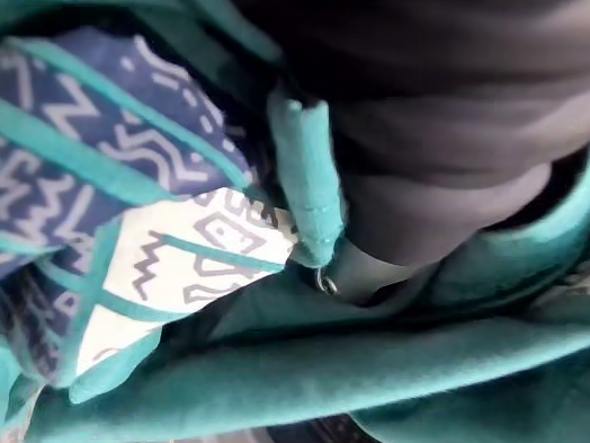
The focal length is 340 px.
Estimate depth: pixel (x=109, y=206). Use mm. The camera is 62 millimetres from pixel (x=109, y=206).
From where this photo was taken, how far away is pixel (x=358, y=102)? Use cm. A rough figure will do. Approximately 6 centimetres.
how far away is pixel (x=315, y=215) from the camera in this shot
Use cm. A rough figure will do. Maybe 7 centimetres.
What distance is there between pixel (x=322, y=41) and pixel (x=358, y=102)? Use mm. Approximately 13 millimetres.
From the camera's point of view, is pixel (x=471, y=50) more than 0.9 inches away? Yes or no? yes
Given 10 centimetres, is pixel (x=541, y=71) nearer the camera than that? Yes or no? yes
